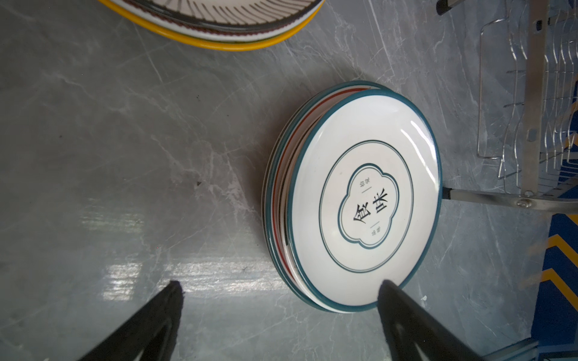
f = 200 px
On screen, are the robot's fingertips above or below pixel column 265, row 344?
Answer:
above
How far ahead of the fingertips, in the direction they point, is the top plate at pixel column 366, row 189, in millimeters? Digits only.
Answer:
100
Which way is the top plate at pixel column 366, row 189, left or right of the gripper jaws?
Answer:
right
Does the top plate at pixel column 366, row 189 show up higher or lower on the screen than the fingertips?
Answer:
higher
